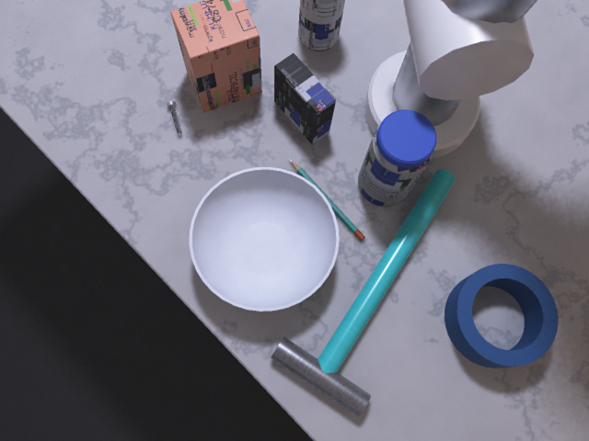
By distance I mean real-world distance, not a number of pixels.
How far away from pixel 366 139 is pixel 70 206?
91.5 centimetres

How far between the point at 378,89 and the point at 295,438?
84.3cm

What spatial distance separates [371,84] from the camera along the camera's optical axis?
692mm

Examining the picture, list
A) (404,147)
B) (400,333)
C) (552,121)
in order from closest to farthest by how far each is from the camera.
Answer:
(404,147)
(400,333)
(552,121)

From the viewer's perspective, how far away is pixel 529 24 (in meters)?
0.763

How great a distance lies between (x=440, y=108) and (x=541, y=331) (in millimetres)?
262

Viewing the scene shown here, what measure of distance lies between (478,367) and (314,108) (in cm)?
33.7

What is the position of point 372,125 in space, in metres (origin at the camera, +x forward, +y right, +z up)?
(0.696, 0.095, 0.116)

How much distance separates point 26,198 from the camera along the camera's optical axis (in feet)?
4.512

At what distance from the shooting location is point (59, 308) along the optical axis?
1.303 metres

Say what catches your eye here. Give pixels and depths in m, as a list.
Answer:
- bowl (264, 239): 0.661 m
- box (303, 98): 0.628 m
- jar (397, 157): 0.554 m
- hammer (363, 308): 0.620 m

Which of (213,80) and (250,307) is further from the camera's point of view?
(213,80)

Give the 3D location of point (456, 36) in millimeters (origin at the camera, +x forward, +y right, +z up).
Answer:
(491, 140, 159)

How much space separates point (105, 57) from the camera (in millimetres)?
727

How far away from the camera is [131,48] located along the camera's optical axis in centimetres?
73.2

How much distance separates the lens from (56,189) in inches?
54.50

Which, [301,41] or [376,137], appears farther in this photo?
[301,41]

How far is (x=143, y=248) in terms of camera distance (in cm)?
65.7
